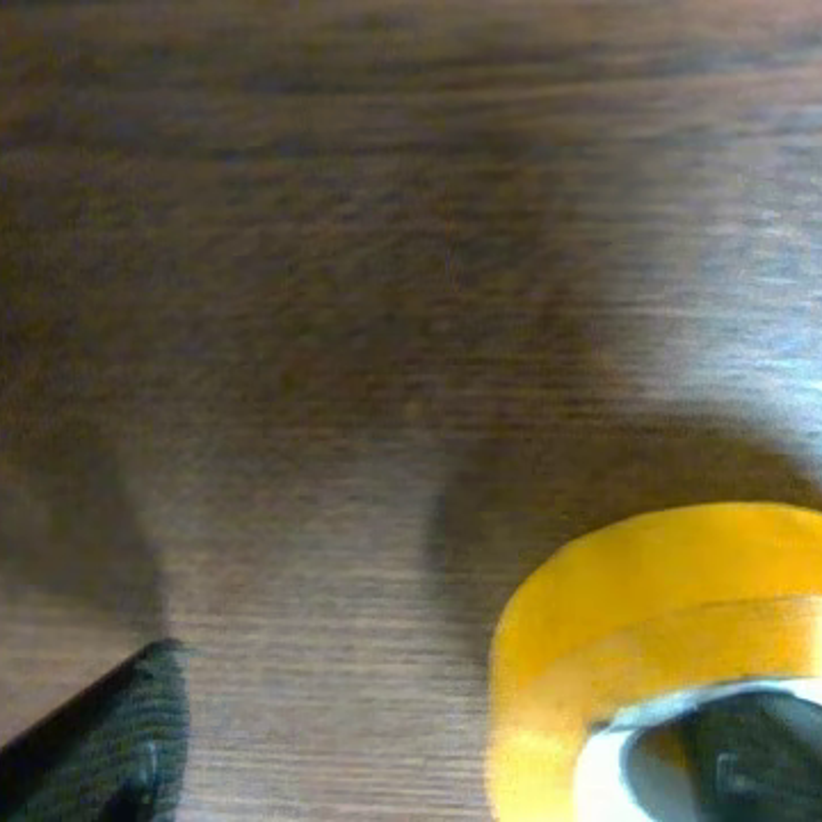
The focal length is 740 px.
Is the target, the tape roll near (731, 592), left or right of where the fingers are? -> right
